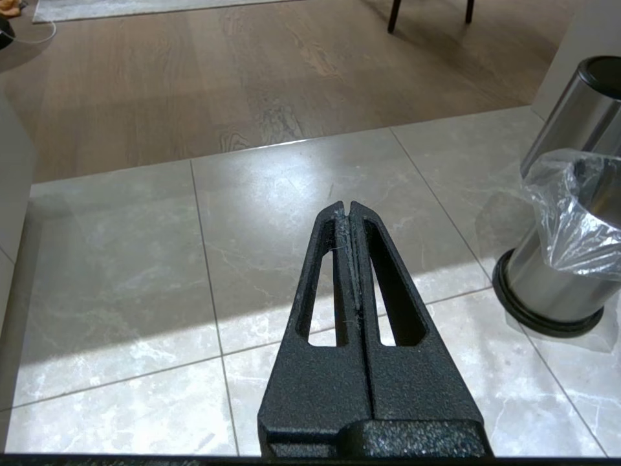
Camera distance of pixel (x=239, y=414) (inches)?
Around 29.6 inches
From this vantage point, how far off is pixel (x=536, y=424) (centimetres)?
Around 75.4 centimetres
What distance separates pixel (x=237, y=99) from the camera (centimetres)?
Around 145.9 centimetres
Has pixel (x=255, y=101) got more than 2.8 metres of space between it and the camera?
No
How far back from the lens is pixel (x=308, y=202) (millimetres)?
Around 1120 millimetres
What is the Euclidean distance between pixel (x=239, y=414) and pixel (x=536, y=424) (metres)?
Around 0.540 metres
